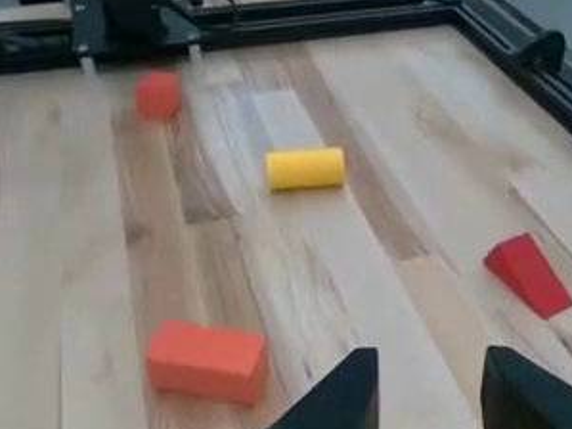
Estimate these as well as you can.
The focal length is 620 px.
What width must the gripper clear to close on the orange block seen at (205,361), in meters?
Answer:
0.037 m
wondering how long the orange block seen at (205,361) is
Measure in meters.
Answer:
0.066 m
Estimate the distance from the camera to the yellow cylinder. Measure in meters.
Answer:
0.486 m
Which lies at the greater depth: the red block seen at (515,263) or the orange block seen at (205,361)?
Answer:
The red block
